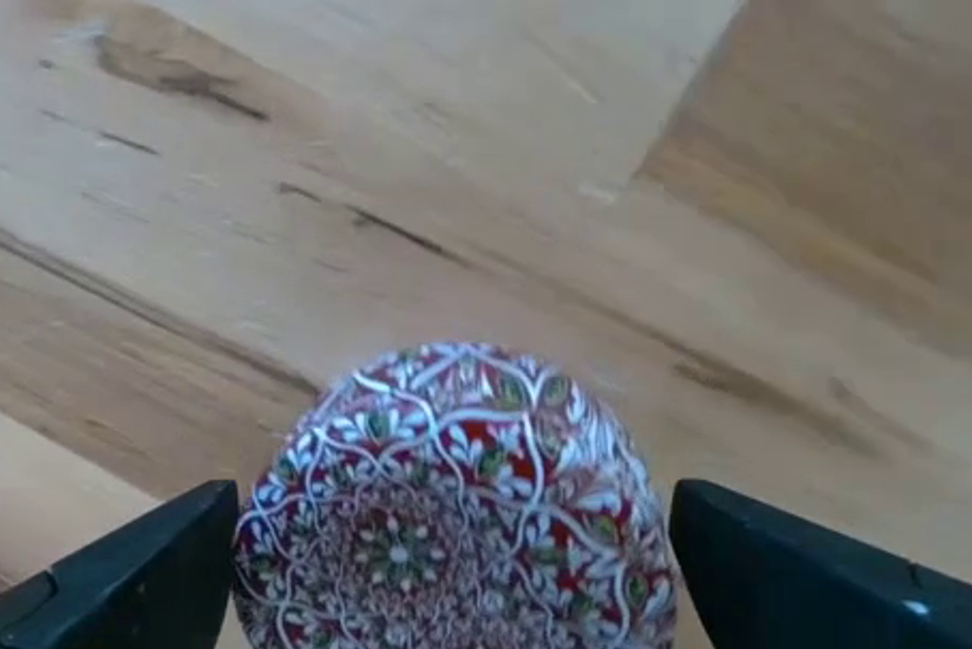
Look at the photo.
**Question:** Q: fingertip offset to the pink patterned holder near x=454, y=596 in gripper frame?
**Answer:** The three-part move needed to put the fingertips on the pink patterned holder near x=454, y=596 is 4 mm left, 1 mm down and 21 mm back.

